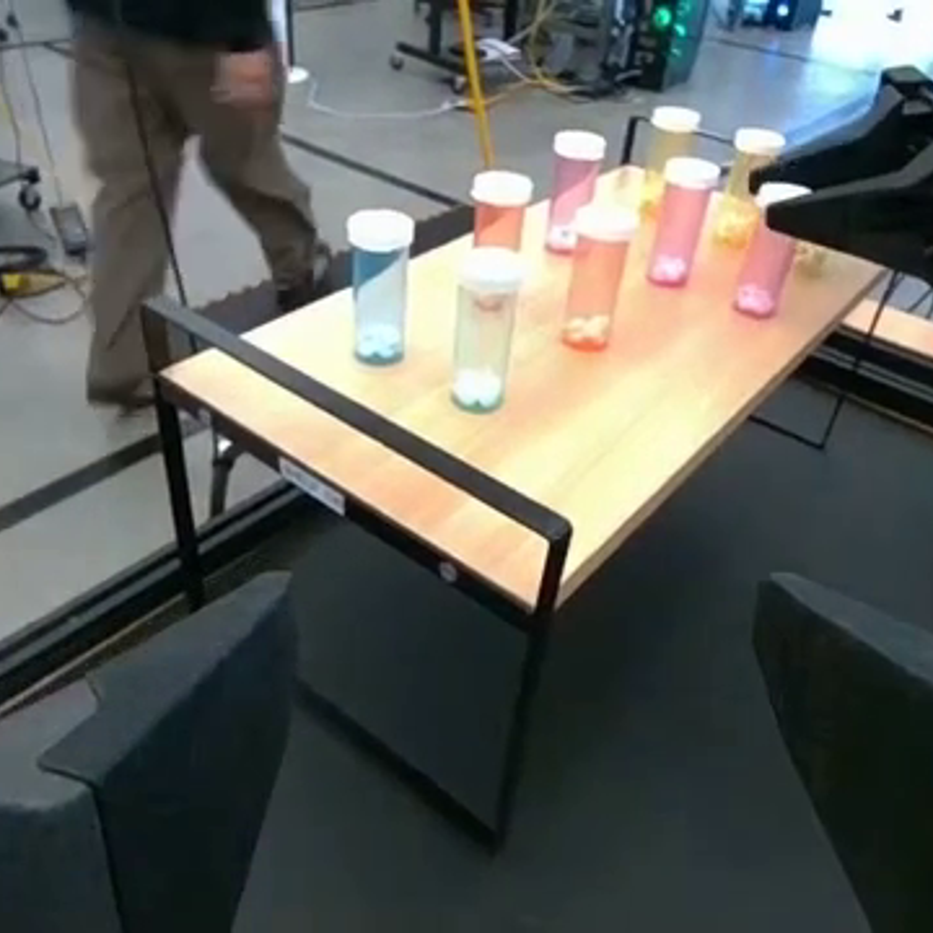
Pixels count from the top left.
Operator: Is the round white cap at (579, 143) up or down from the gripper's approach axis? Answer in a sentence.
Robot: In the gripper's frame, the vertical direction toward the round white cap at (579, 143) is up.
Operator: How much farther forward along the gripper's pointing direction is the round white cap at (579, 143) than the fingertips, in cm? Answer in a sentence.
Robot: The remaining forward travel before the fingers are even with the round white cap at (579, 143) is 38.8 centimetres.
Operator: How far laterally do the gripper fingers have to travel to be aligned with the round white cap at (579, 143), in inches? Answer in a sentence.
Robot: To be in line with the round white cap at (579, 143), the fingertips should slide 2.4 inches right.
